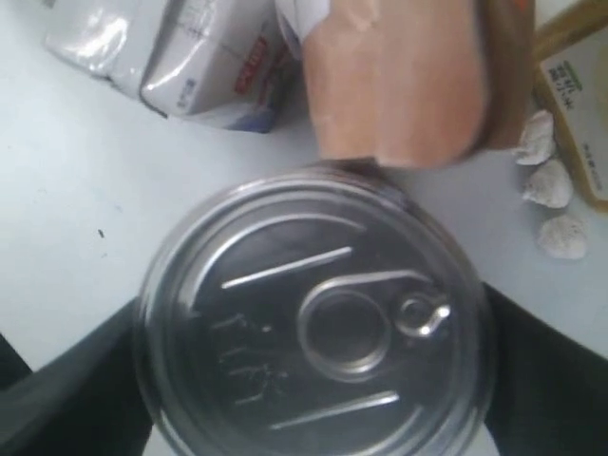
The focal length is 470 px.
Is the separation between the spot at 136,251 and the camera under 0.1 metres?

no

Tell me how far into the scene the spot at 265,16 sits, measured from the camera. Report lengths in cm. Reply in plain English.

Seen from the camera, the spot at 265,16 lies at a depth of 12.3 centimetres.

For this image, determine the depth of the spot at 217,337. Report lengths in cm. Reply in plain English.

From the viewpoint of this photo, the spot at 217,337 is 9.5 centimetres away.

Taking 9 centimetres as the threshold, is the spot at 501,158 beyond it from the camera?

yes

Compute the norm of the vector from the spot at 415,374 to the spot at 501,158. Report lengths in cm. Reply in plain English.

The estimated distance from the spot at 501,158 to the spot at 415,374 is 13.4 centimetres.

